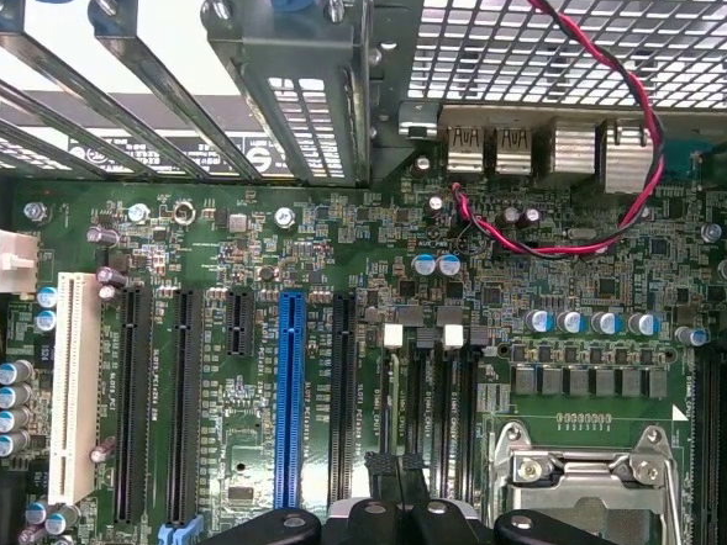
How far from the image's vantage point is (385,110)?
16.9 centimetres

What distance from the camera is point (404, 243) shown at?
19.7 centimetres

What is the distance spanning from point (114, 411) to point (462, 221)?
0.160 metres

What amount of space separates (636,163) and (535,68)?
0.194 ft

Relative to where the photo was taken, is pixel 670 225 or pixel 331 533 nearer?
pixel 331 533

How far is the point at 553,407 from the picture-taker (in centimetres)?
19.1

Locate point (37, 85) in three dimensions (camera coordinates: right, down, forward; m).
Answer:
(-0.076, -0.043, 0.114)

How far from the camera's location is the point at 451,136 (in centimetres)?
18.1

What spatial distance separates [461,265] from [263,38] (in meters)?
0.128

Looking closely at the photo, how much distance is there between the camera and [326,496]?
0.190 meters

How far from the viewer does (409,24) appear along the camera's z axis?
0.117m

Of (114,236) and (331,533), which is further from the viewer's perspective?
(114,236)

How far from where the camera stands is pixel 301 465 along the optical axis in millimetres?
191

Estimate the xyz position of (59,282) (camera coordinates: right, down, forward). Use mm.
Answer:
(-114, 4, 183)

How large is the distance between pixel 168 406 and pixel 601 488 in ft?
0.568

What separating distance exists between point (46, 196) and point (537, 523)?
0.695 ft

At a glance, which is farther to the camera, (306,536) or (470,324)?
(470,324)

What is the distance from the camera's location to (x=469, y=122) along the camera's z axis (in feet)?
0.572

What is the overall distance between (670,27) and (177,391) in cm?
19.5

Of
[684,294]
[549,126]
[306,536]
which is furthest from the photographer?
[684,294]

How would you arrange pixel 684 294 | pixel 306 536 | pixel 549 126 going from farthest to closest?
pixel 684 294 > pixel 549 126 > pixel 306 536

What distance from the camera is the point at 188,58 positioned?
100 millimetres

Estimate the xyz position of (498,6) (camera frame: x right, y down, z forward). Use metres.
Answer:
(0.030, -0.059, 0.109)
